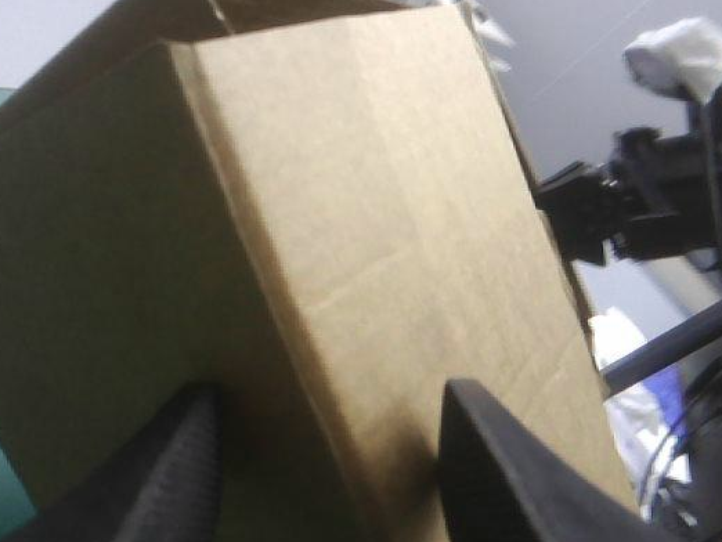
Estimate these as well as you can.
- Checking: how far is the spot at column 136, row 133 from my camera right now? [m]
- 0.104 m.
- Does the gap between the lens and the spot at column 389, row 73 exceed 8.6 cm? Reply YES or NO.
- YES.
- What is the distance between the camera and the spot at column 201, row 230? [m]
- 0.105 m.
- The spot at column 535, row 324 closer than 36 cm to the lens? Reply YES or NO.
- YES.
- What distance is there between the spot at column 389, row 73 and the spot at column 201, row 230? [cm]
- 7.2 cm.
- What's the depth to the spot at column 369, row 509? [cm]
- 11.0 cm.
